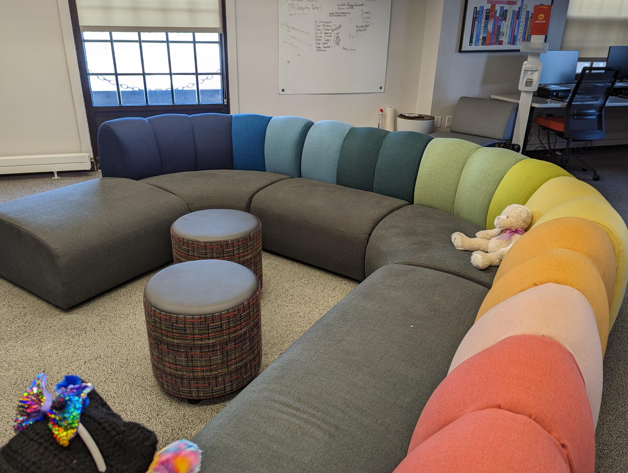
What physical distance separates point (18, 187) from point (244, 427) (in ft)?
12.5

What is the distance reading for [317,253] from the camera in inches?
103

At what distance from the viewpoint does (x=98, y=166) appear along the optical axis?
444 cm

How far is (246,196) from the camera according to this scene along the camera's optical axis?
2.87m

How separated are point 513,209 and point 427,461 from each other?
162 cm

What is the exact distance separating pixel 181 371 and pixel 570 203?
1.61 meters

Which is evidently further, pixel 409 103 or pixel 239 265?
pixel 409 103

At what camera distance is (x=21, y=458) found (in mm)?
720

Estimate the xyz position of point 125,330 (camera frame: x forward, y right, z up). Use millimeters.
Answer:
(2111, -890, -442)

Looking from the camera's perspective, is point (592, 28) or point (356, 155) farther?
point (592, 28)

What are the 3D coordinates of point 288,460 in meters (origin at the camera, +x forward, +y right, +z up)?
(1.05, -0.06, -0.52)

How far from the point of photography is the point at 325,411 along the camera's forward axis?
46.9 inches

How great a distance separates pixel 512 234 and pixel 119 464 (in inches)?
71.6

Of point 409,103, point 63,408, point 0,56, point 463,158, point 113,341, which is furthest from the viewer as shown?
point 409,103

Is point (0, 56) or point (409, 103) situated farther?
point (409, 103)

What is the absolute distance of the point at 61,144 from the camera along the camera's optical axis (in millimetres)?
4242

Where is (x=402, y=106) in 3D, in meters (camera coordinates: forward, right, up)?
(5.20, 1.01, 1.49)

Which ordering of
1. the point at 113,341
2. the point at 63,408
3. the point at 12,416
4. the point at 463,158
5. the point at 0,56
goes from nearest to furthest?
the point at 63,408
the point at 12,416
the point at 113,341
the point at 463,158
the point at 0,56

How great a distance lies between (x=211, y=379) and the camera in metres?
1.64

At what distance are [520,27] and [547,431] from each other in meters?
5.35

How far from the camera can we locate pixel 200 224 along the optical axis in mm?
2274

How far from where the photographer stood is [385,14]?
4714 millimetres

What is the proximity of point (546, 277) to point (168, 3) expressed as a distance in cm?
415
